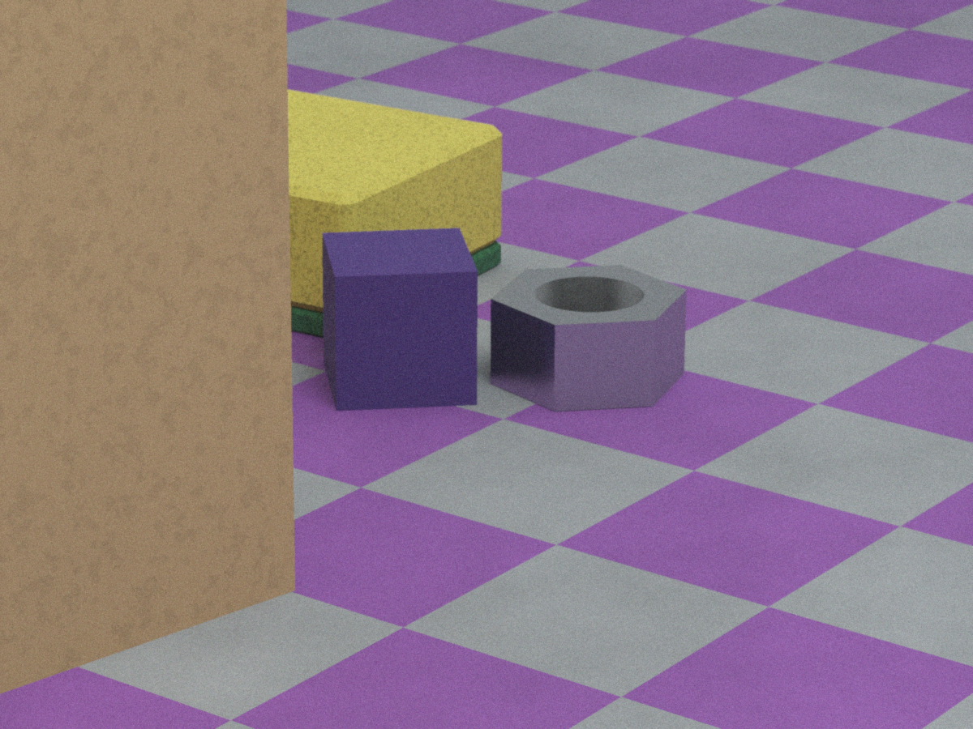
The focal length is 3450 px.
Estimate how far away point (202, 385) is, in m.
0.636
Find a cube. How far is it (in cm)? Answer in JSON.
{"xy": [400, 319], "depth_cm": 75.1}
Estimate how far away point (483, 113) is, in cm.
98.0
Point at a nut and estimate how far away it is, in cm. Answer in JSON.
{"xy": [588, 338], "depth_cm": 75.2}
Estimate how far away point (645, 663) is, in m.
0.635
